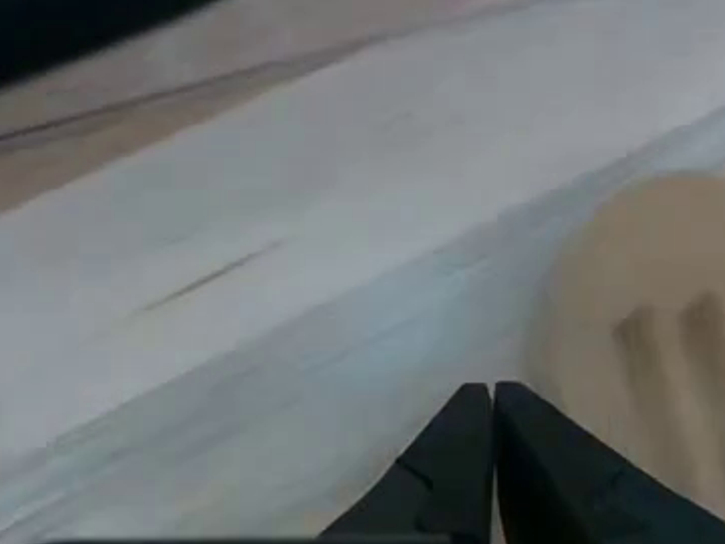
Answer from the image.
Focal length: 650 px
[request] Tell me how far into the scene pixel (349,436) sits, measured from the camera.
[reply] Close to 4.3 in.
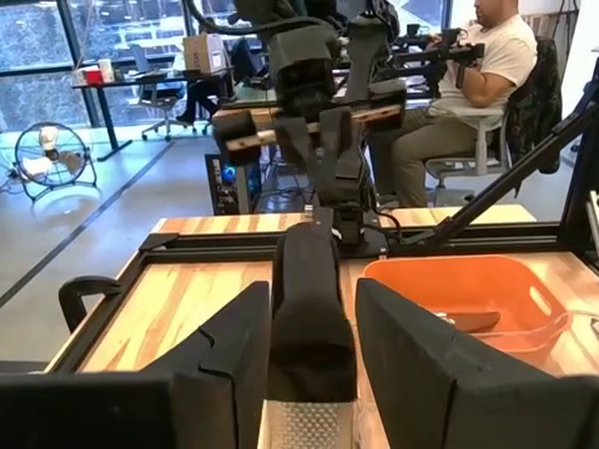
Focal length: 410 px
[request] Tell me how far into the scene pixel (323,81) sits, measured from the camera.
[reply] Close to 14.8 in.
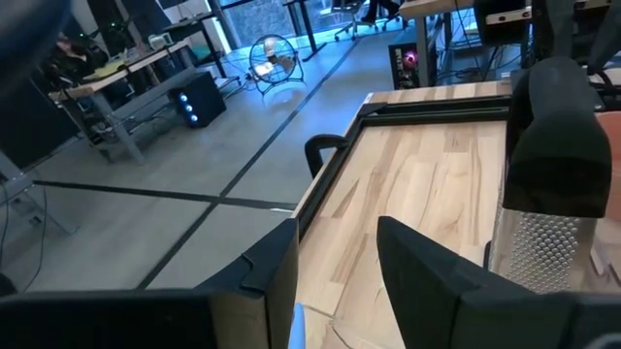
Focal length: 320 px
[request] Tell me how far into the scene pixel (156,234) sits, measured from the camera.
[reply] Close to 85.2 in.
